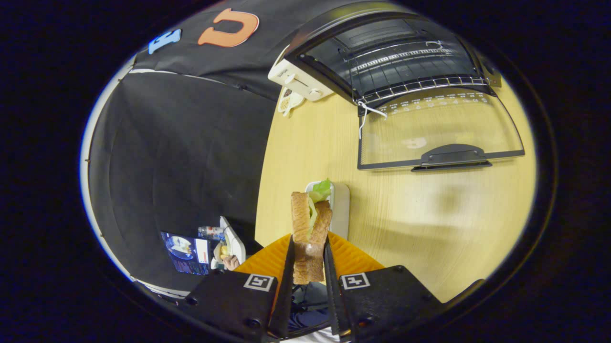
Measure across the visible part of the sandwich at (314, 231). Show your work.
Physical size ≈ 2.9 cm
Edges: (293, 232), (328, 231)
Size in pixels = √((328 − 293)² + (232 − 231)²) = 35 px
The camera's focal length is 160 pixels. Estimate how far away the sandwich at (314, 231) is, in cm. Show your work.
Depth = focal length × physical size / size in pixels = 160 × 2.9 / 35 = 13.3 cm
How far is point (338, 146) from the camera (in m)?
0.342
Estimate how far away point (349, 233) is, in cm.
26.8
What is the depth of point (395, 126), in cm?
24.3
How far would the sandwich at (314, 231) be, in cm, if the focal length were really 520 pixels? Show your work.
Depth = focal length × physical size / size in pixels = 520 × 2.9 / 35 = 43.1 cm
